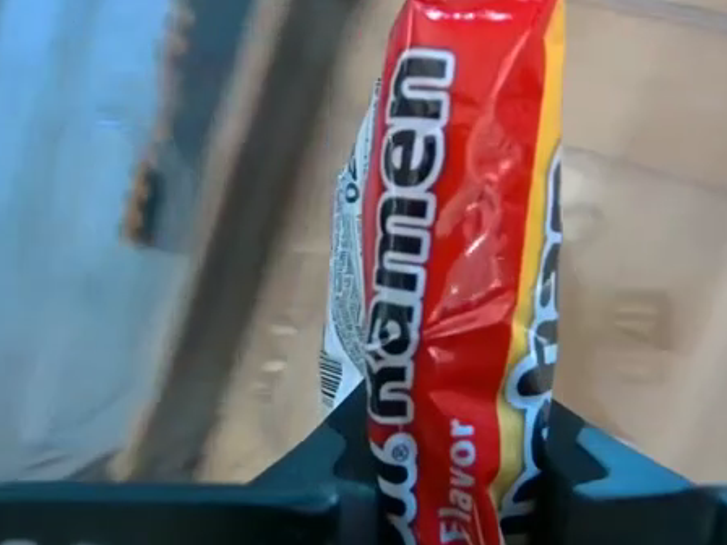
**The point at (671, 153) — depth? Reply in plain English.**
Measured from the camera, the point at (671, 153) is 6.3 inches away.

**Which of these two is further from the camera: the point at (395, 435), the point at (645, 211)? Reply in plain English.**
Looking at the point at (395, 435) and the point at (645, 211), the one further back is the point at (645, 211).

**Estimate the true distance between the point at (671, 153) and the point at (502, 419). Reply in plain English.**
The real-world distance between the point at (671, 153) and the point at (502, 419) is approximately 5.5 inches.

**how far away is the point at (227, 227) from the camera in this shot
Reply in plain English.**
The range from the camera to the point at (227, 227) is 7.8 inches.

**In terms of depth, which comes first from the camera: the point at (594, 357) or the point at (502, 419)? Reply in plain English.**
Checking the point at (594, 357) against the point at (502, 419), the one with less depth is the point at (502, 419).

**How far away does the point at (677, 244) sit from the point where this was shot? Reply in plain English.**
From the look of it, the point at (677, 244) is 6.3 inches from the camera.

